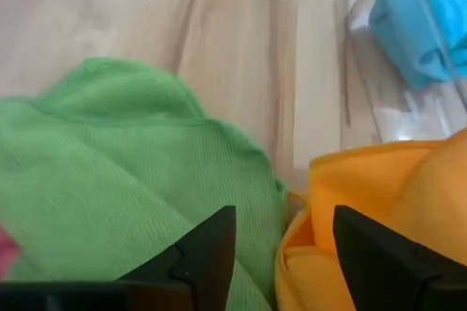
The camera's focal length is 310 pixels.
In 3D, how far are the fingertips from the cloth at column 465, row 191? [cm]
The gap is 6.5 centimetres.

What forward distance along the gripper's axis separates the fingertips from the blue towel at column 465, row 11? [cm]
Roughly 21.1 centimetres.

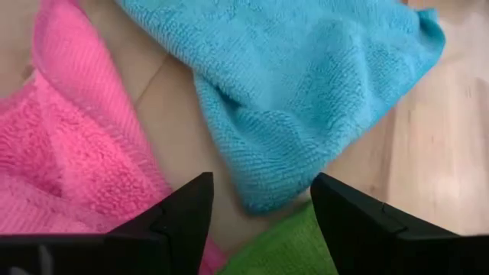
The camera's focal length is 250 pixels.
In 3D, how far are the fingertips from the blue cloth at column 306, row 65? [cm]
The gap is 6.9 centimetres.

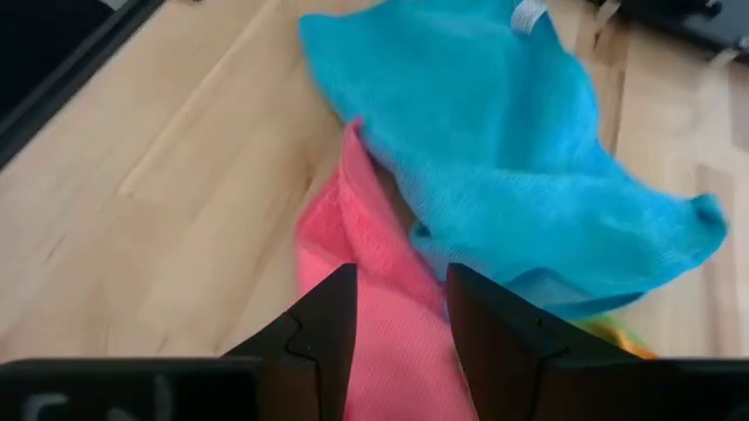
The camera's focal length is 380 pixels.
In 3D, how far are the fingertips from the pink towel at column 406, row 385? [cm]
The gap is 8.8 centimetres.

